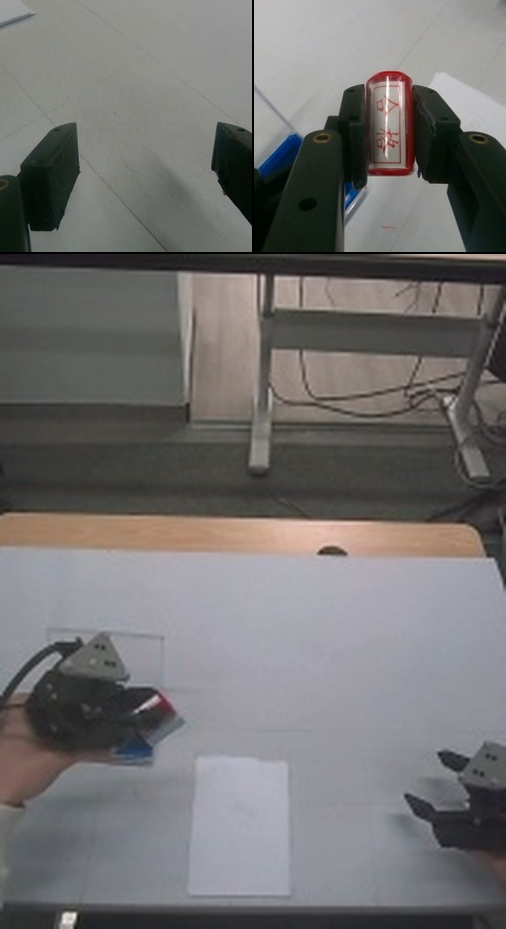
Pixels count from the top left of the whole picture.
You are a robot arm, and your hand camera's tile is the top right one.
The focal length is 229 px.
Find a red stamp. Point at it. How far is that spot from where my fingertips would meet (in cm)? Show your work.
Where the fingertips would meet: at (382, 116), depth ≈ 10.8 cm
Red stamp: at (390, 126), depth ≈ 10.3 cm
Ahead = object depth − fingertip depth = 10.3 − 10.8 = -0.5 cm
Right of the fingertips ≈ 0.3 cm
Down from the fingertips ≈ 0.5 cm
Straight-line distance = √(ahead² + right² + down²) = √((-0.5)² + 0.3² + 0.5²) = 0.8 cm
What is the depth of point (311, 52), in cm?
27.1
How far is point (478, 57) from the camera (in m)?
0.279
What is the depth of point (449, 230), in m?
0.198
